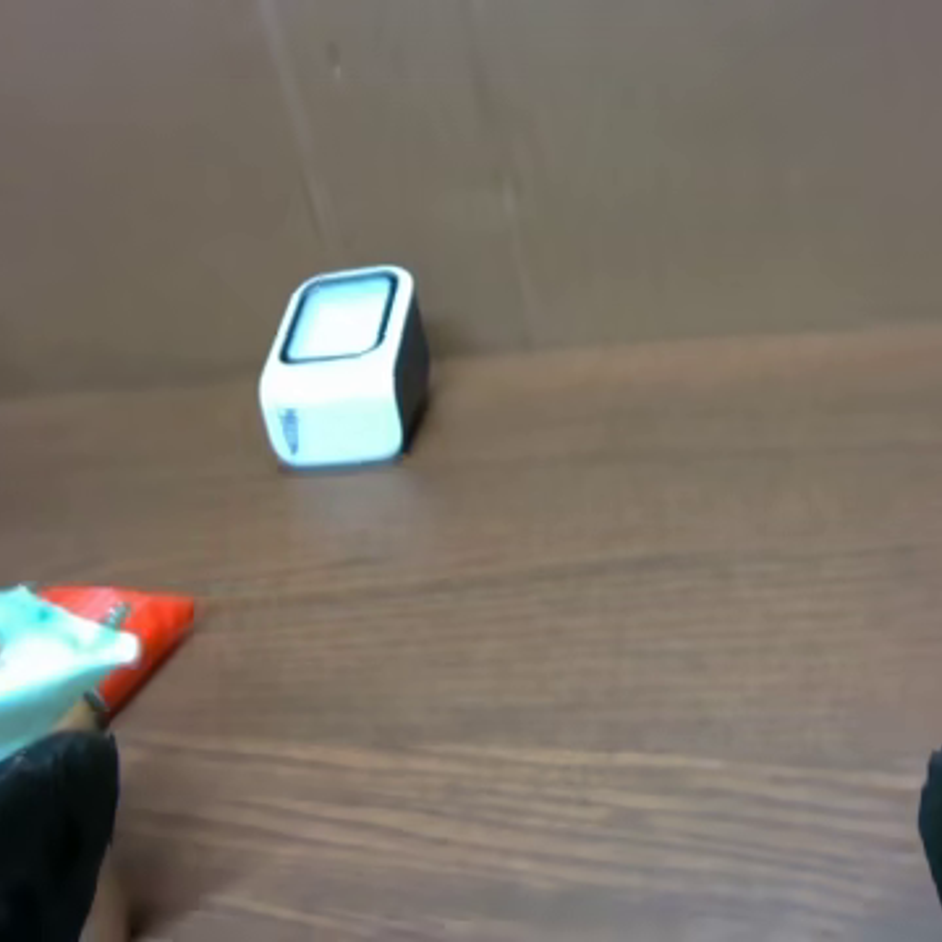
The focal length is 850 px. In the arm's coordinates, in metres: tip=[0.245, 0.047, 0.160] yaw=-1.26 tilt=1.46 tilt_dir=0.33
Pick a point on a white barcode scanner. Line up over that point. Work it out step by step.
White barcode scanner: at (341, 367)
Where the gripper would land: below the picture
Offset right in the picture ≈ -0.135 m
Offset up in the picture ≈ 0.411 m
Picture right, in the arm's axes = (cos(yaw), sin(yaw)) = (cos(-1.26), sin(-1.26)) = (0.306, -0.952)
Picture up, in the arm's axes = (-sin(yaw), cos(yaw)) = (0.952, 0.306)
Move = offset right * picture right + offset up * picture up = -0.135 * (0.306, -0.952) + 0.411 * (0.952, 0.306) = (0.350, 0.254) m
Goal = tip + move = (0.245, 0.047) + (0.350, 0.254) = (0.595, 0.301) m
Distance to move = sqrt(0.350^2 + 0.254^2) = 0.432 m
Already lined up (within 0.02 m)? 0.432 >= 0.02, so no
